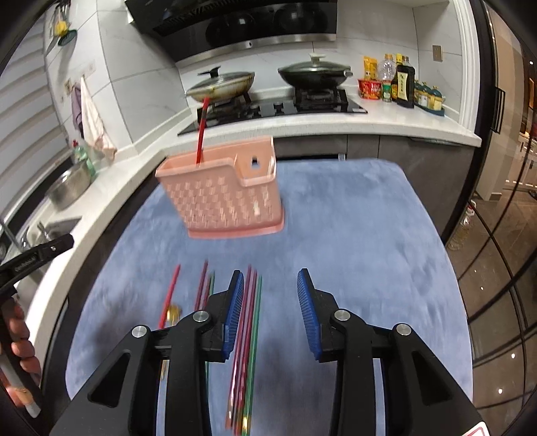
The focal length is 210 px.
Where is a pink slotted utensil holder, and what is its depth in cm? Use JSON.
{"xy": [228, 196], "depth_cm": 30.2}
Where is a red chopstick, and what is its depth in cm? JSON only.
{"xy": [178, 268], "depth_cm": 33.0}
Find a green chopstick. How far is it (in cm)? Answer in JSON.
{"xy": [248, 382], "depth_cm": 19.2}
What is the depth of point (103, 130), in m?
0.594
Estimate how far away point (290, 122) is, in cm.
60.9
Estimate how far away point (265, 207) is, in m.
0.323
